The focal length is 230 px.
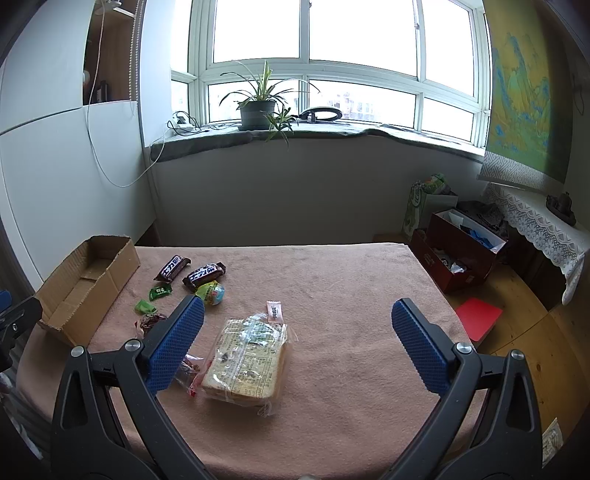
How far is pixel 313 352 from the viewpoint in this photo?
10.22 inches

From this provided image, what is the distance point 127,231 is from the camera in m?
0.65

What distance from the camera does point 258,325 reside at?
26.0cm

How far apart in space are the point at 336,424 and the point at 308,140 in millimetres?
788

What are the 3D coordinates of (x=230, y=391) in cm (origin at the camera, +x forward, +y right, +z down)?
(17.7, -6.5, 15.6)

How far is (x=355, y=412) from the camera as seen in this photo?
0.604 ft

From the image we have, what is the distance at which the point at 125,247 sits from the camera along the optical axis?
1.131 feet

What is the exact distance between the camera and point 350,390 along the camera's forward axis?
21.0cm

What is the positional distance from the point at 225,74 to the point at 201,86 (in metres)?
0.18

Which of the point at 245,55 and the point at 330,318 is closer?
the point at 330,318

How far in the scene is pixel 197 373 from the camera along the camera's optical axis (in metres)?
0.22

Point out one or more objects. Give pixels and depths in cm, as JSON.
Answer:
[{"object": "small pink sachet", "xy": [274, 311], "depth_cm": 31.7}, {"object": "box", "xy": [111, 274], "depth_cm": 29.6}, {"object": "wrapped bread", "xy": [247, 362], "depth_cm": 21.1}]

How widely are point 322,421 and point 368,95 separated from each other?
1690mm

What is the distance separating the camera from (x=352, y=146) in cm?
77.7

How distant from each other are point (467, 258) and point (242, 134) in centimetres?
89.6

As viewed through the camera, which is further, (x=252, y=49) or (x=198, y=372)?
(x=252, y=49)

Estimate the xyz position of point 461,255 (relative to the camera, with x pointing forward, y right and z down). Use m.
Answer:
(0.644, 0.580, 0.077)
